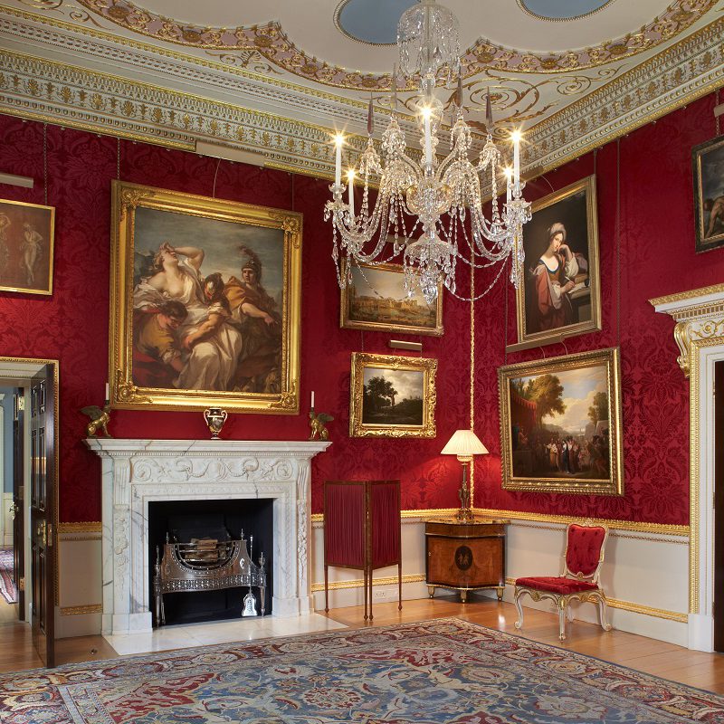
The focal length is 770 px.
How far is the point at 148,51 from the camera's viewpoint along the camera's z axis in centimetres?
715

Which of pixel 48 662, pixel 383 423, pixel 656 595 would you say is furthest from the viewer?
pixel 383 423

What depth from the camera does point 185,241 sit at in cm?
813

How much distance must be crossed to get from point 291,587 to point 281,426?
1.73 m

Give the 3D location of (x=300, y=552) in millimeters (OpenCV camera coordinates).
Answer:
(-665, 2044, 8234)

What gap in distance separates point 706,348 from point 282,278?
4.42m

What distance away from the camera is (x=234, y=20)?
6703 millimetres

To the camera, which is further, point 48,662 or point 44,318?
point 44,318

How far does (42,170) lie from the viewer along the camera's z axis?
24.6ft

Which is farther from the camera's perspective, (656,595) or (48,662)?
(656,595)

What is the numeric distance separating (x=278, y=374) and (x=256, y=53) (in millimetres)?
3291

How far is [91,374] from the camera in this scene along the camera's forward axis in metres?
7.59

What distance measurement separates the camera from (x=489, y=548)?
29.2 feet

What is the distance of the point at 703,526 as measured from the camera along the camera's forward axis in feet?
22.1

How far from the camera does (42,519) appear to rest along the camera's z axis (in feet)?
21.6

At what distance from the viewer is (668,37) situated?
682 centimetres

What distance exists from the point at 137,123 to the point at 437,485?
17.7ft

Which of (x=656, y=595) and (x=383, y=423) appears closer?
(x=656, y=595)

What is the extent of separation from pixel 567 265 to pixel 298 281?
2.98 meters

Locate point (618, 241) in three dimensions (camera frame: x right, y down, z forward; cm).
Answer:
(263, -124, 786)

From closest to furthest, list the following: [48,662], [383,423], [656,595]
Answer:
[48,662] < [656,595] < [383,423]

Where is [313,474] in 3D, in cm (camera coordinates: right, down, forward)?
(-55, 128, 869)

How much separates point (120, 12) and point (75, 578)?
5.18 metres
